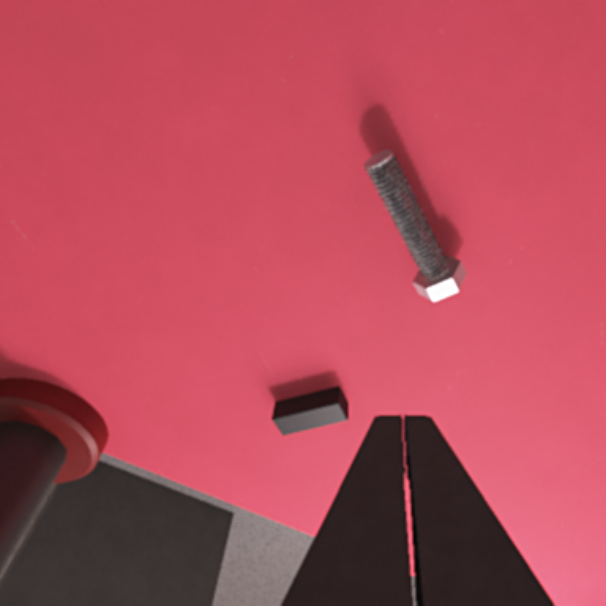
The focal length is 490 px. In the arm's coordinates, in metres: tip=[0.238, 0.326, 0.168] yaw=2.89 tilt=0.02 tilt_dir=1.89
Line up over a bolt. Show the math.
Bolt: pixel (414, 229)
Going straight down, the gripper lands at: (386, 218)
Offset right in the image ≈ 0.014 m
Offset up in the image ≈ 0.003 m
Image right, in the arm's axes = (cos(yaw), sin(yaw)) = (cos(2.89), sin(2.89)) = (-0.969, 0.249)
Image up, in the arm's axes = (-sin(yaw), cos(yaw)) = (-0.249, -0.969)
Move = offset right * image right + offset up * image up = 0.014 * (-0.969, 0.249) + 0.003 * (-0.249, -0.969) = (-0.014, 0.001) m
Goal = tip + move = (0.238, 0.326) + (-0.014, 0.001) = (0.224, 0.327) m
Length of the move = sqrt((-0.014)^2 + 0.001^2) = 0.014 m
Lined up already (within 0.02 m)? 0.014 < 0.02, so yes
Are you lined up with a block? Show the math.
Block: pixel (311, 411)
Going straight down, the gripper lands at: (386, 218)
Offset right in the image ≈ -0.046 m
Offset up in the image ≈ -0.131 m
Image right, in the arm's axes = (cos(yaw), sin(yaw)) = (cos(2.89), sin(2.89)) = (-0.969, 0.249)
Image up, in the arm's axes = (-sin(yaw), cos(yaw)) = (-0.249, -0.969)
Move = offset right * image right + offset up * image up = -0.046 * (-0.969, 0.249) + (-0.131) * (-0.249, -0.969) = (0.077, 0.115) m
Goal = tip + move = (0.238, 0.326) + (0.077, 0.115) = (0.315, 0.441) m
Length of the move = sqrt(0.077^2 + 0.115^2) = 0.138 m
Lined up (within 0.02 m)? 0.138 >= 0.02, so no
